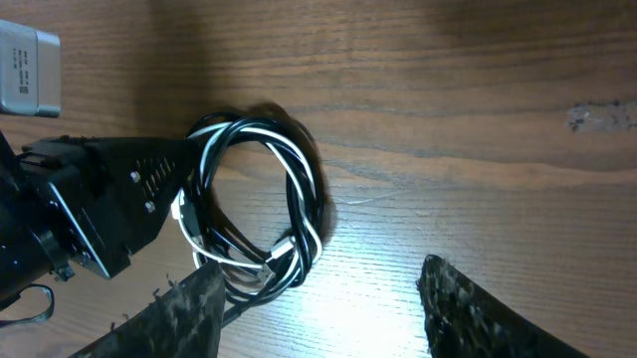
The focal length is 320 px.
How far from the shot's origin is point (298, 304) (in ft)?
0.837

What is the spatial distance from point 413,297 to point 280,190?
12.3cm

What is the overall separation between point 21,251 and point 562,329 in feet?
1.005

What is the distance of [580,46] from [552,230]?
0.348ft

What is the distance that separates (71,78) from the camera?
0.289 metres

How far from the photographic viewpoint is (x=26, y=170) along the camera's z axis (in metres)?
0.162

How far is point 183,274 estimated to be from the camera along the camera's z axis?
28.5 centimetres

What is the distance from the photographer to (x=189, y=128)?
10.22 inches

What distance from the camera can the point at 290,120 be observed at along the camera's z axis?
0.234 meters

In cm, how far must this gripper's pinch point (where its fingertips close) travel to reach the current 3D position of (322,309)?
16.8

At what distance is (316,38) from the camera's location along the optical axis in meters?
0.219

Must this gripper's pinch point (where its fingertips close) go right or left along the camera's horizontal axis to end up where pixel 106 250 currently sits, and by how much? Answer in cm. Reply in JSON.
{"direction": "left", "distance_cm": 11.0}

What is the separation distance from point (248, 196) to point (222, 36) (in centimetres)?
12.2

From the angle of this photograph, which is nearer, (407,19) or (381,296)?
(407,19)

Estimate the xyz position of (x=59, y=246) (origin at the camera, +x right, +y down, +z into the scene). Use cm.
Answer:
(-13.3, 3.6, 16.6)

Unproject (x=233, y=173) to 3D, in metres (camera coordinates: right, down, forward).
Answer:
(-0.064, -0.003, 0.254)

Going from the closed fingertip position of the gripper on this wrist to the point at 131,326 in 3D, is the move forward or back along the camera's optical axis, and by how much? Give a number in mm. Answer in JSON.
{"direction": "back", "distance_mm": 33}

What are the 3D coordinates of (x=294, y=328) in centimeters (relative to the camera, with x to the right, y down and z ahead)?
(-1.7, 12.2, 25.9)

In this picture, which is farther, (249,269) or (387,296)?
(249,269)

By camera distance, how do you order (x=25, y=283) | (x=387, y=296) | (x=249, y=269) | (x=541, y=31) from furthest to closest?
(x=249, y=269), (x=387, y=296), (x=541, y=31), (x=25, y=283)

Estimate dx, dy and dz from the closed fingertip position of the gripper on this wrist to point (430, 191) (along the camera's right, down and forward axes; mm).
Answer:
(76, -26, 118)

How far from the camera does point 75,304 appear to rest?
335 millimetres

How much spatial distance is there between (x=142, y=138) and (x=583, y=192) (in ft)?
0.896

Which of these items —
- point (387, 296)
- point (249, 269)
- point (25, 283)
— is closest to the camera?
point (25, 283)

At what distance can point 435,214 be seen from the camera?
0.214m

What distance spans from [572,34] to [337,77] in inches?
5.29

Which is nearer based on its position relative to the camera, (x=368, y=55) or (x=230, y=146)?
(x=368, y=55)
